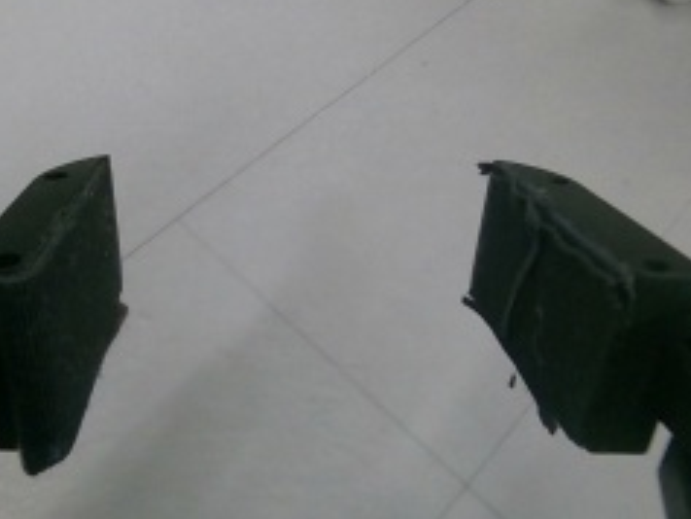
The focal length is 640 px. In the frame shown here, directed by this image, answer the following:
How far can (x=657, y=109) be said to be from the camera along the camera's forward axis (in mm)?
207

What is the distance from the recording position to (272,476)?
13.2 cm

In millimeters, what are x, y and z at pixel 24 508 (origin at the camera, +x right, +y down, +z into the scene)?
(-65, 51, 120)

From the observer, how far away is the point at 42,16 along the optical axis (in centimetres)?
19.0

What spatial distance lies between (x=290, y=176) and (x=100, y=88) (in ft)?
0.206

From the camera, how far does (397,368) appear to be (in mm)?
150

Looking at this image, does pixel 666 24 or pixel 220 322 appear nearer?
pixel 220 322

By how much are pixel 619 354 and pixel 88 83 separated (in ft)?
0.520

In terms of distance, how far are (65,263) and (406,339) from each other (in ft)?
0.297

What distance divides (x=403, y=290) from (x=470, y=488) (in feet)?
0.158

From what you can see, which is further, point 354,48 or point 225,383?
point 354,48

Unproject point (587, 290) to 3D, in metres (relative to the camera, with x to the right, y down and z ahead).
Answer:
(0.031, 0.004, 0.086)

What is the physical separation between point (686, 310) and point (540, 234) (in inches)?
0.84

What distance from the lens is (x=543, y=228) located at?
9.5 centimetres

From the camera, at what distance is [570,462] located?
145 mm

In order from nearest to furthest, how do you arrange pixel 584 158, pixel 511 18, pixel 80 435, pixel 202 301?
pixel 80 435, pixel 202 301, pixel 584 158, pixel 511 18

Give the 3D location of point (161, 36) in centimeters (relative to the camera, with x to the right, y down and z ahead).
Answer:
(-5.8, -7.0, 19.2)

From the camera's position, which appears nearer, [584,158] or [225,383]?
[225,383]

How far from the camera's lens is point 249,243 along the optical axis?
16.0 cm

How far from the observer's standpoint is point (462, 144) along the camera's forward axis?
18.7cm

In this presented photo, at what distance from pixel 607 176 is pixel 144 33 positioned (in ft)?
0.471

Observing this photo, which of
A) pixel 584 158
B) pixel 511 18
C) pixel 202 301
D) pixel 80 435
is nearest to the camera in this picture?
pixel 80 435

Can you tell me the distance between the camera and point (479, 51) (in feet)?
0.685
